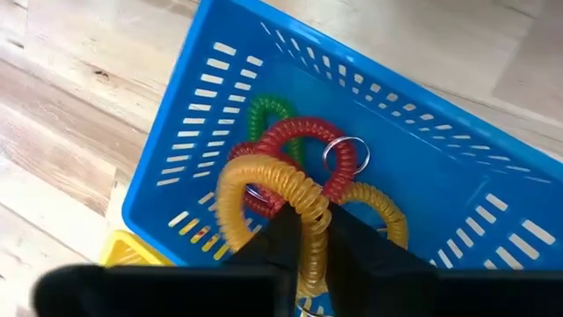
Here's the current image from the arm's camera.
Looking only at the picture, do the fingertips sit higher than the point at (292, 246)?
Yes.

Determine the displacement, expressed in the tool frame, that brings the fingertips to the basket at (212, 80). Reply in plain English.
Move the gripper 1.6 in left, 1.7 in up and 1.3 in forward.

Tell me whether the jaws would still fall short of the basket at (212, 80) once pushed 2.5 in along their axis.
no

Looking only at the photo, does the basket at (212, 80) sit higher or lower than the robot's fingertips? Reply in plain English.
In the photo, the basket at (212, 80) appears higher than the robot's fingertips.

